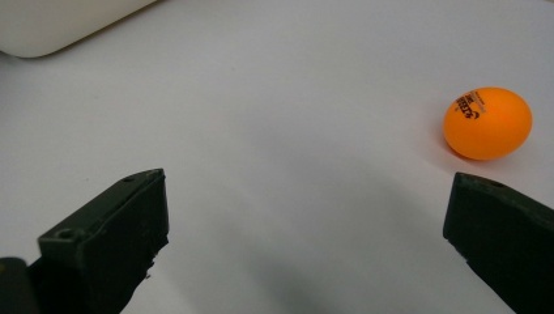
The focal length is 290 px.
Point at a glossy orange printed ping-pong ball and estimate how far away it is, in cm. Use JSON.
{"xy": [488, 124], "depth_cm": 14.3}
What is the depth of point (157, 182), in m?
0.072
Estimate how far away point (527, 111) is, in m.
0.145
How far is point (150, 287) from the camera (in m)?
0.137
